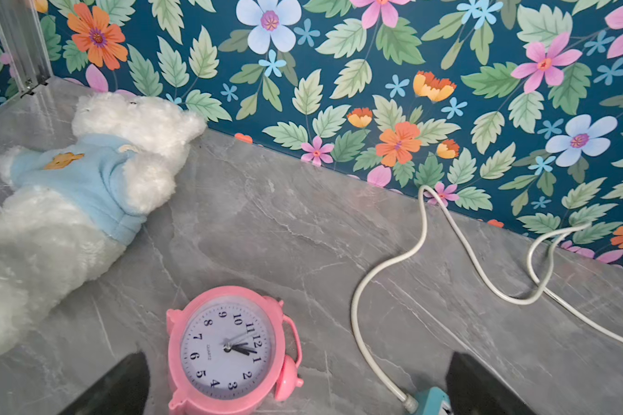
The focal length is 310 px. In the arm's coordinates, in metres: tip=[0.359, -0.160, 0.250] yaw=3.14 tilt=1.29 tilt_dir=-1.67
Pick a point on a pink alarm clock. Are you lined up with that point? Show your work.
Pink alarm clock: pixel (228, 347)
Spot straight below the gripper: below the picture
Gap right in the picture ~ -0.006 m
Gap up in the picture ~ 0.077 m
Picture right, in the arm's axes = (cos(yaw), sin(yaw)) = (cos(3.14), sin(3.14)) = (-1.000, 0.002)
Picture up, in the arm's axes = (-sin(yaw), cos(yaw)) = (-0.002, -1.000)
Move = gap right * picture right + gap up * picture up = -0.006 * (-1.000, 0.002) + 0.077 * (-0.002, -1.000) = (0.006, -0.077) m
Goal = tip + move = (0.359, -0.160) + (0.006, -0.077) = (0.365, -0.237) m
Distance to move = sqrt(0.006**2 + (-0.077)**2) = 0.077 m
Lined up (within 0.02 m)? 0.077 >= 0.02, so no
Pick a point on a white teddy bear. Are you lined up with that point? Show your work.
White teddy bear: pixel (42, 212)
Spot straight below the gripper: below the picture
Gap right in the picture ~ -0.176 m
Gap up in the picture ~ 0.141 m
Picture right, in the arm's axes = (cos(yaw), sin(yaw)) = (cos(3.14), sin(3.14)) = (-1.000, 0.002)
Picture up, in the arm's axes = (-sin(yaw), cos(yaw)) = (-0.002, -1.000)
Move = gap right * picture right + gap up * picture up = -0.176 * (-1.000, 0.002) + 0.141 * (-0.002, -1.000) = (0.176, -0.141) m
Goal = tip + move = (0.359, -0.160) + (0.176, -0.141) = (0.535, -0.301) m
Distance to move = sqrt(0.176**2 + (-0.141)**2) = 0.226 m
Lined up (within 0.02 m)? 0.226 >= 0.02, so no
